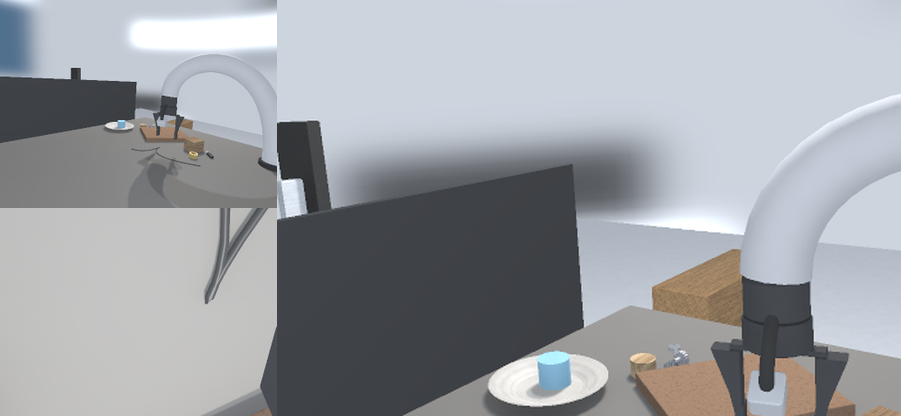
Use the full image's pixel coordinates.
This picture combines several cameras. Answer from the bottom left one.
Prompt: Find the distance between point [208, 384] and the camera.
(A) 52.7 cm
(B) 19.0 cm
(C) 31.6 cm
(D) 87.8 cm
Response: B

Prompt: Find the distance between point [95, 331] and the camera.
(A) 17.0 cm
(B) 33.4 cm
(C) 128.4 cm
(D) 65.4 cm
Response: A

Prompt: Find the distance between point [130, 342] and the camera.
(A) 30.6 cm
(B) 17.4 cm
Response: B

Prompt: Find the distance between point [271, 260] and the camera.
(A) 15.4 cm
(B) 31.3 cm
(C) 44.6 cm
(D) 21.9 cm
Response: A

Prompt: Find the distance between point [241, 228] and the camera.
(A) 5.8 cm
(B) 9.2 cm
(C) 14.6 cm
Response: C

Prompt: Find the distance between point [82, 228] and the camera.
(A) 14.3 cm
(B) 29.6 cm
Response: A

